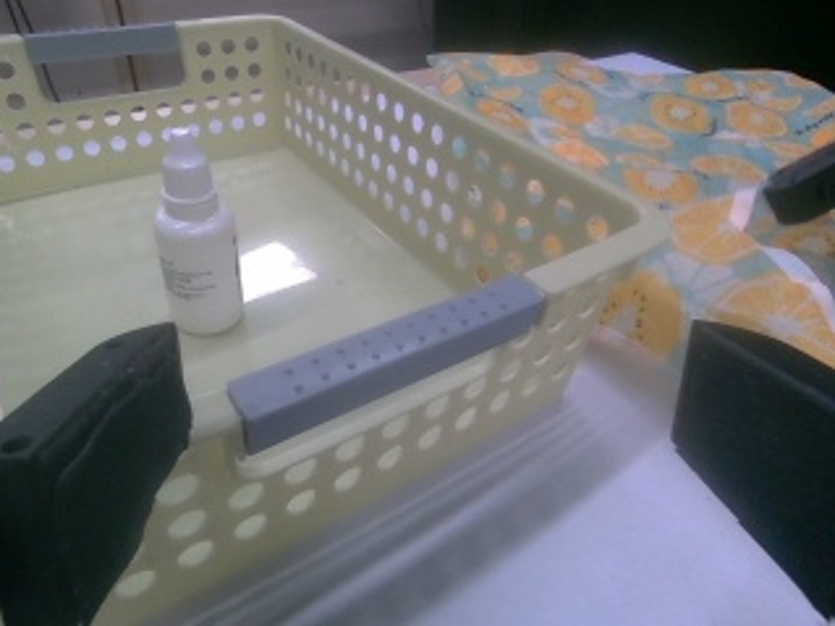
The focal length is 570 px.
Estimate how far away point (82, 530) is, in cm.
6.1
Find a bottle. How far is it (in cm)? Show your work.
Position in the image: (197, 244)
Edges: (184, 130), (207, 333)
Size in the image = sqrt((207 - 184)**2 + (333 - 130)**2) = 204 px
Physical size ~ 8.2 cm
Distance from the camera = focal length * physical size / size in the image = 570 * 8.2 / 204 = 22.9 cm
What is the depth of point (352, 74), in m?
0.30
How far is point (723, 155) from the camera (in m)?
0.40
